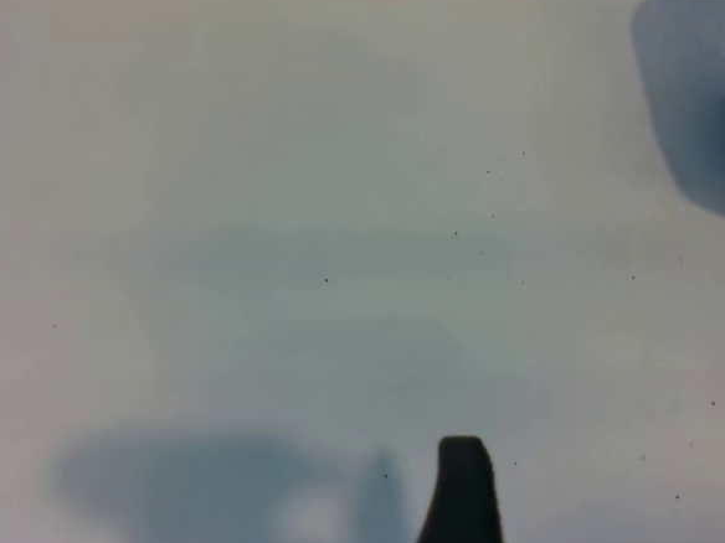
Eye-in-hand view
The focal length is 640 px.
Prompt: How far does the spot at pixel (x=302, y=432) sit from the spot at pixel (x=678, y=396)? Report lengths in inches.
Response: 7.4 in.

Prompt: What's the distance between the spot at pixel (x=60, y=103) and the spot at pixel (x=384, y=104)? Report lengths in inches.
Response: 8.4 in.

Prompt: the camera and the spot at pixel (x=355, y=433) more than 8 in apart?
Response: Yes.

